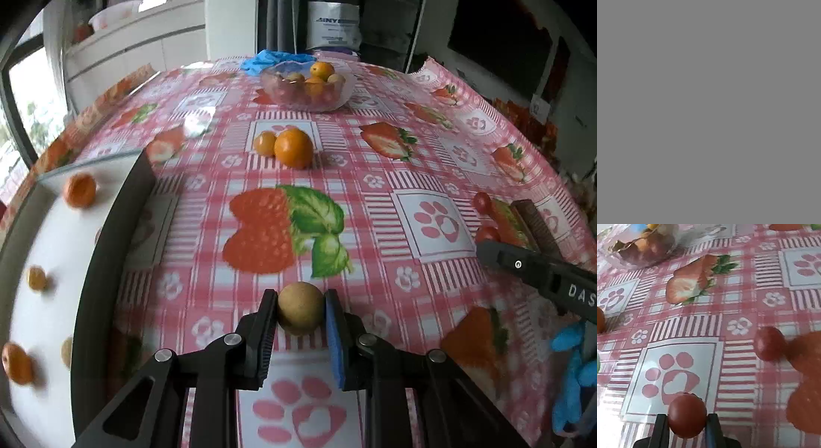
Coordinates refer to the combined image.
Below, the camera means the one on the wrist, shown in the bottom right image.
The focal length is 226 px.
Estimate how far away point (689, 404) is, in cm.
11.0
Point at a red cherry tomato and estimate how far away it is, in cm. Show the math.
Position in the image: (687, 414)
Endpoints: (687, 392), (687, 439)
Size in pixels = 439 - 392 = 47 px
True size ≈ 2.4 cm
Distance = focal length × true size / size in pixels = 226 × 2.4 / 47 = 11.5 cm
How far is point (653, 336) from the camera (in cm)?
20.3
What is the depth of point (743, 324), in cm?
16.9
